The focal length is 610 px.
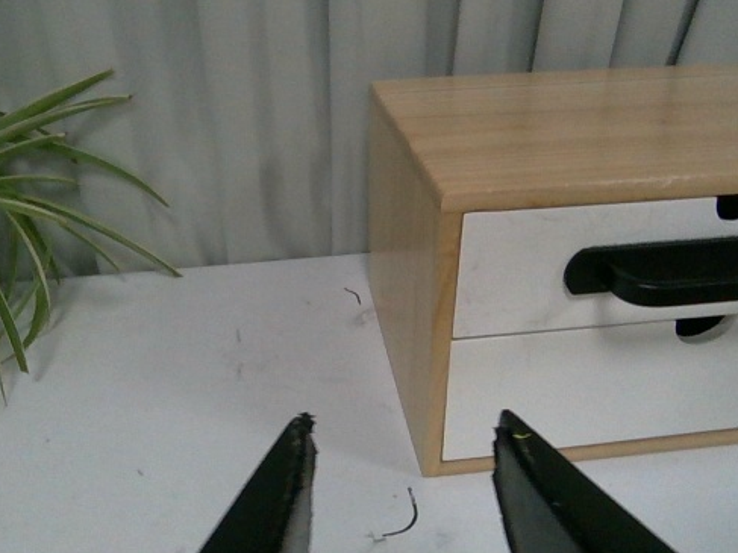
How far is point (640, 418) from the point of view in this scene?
0.415 metres

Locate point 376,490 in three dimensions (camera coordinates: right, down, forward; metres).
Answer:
(0.005, 0.143, 0.402)

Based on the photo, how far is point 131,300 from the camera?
58.9 centimetres

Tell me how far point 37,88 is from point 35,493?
33.6 cm

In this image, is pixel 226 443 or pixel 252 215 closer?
pixel 226 443

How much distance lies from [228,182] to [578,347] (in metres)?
0.371

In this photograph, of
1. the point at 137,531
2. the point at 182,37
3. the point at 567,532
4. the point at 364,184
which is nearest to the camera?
the point at 567,532

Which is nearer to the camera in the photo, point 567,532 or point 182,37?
point 567,532

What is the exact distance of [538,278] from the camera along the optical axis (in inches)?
13.26

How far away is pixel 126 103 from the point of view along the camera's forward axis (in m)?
0.530

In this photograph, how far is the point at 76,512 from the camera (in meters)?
0.377

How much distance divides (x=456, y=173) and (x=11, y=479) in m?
0.358

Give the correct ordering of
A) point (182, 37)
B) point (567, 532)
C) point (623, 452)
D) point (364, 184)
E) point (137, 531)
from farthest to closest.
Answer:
point (364, 184)
point (182, 37)
point (623, 452)
point (137, 531)
point (567, 532)

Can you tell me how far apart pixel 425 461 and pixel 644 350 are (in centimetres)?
15.4

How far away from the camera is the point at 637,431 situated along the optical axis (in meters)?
0.421

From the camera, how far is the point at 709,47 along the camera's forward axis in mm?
585

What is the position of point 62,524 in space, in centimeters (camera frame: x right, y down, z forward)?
(-19.5, 15.8, 36.9)

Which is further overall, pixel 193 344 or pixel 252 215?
pixel 252 215

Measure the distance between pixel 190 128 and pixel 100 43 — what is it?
10.2 cm

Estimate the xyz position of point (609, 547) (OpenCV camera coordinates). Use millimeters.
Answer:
(28, 31, 70)

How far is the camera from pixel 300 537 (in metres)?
0.082

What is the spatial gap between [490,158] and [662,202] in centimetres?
9.2

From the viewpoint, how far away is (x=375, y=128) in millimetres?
507
